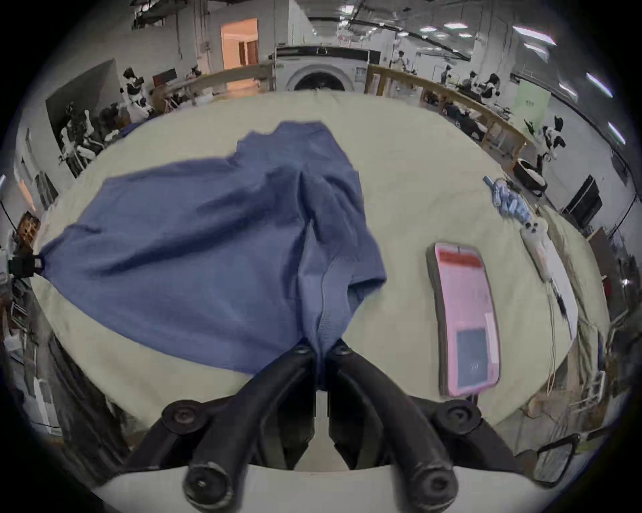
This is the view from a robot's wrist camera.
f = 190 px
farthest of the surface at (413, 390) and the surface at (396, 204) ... The surface at (396, 204).
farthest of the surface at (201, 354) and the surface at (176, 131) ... The surface at (176, 131).
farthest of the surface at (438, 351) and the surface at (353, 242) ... The surface at (353, 242).
